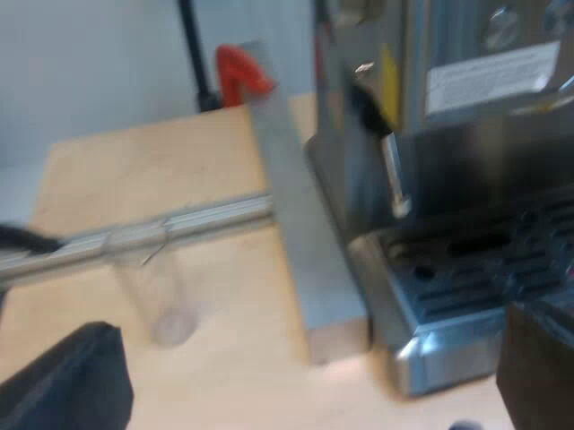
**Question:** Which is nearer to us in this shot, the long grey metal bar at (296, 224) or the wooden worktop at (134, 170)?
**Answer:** the long grey metal bar

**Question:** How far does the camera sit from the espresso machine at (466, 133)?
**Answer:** 445 millimetres

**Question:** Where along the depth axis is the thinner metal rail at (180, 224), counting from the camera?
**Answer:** 583 millimetres

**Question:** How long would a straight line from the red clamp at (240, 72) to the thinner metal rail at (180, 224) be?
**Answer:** 283 millimetres

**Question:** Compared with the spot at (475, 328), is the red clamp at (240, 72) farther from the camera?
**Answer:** yep

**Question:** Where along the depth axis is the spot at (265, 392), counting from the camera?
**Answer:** 440 millimetres

